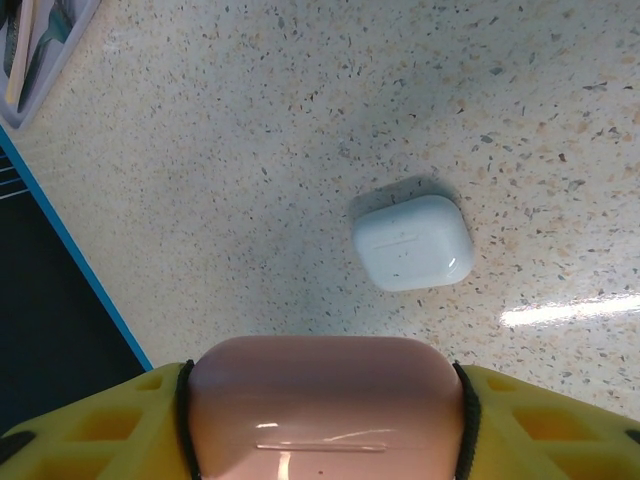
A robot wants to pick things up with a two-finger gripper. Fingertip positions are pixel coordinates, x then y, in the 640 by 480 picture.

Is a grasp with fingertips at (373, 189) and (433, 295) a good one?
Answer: Yes

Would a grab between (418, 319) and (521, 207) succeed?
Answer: No

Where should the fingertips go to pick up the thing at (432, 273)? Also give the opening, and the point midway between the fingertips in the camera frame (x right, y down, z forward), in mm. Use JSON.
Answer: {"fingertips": [[390, 179], [436, 296]], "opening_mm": 66, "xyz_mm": [47, -2, 199]}

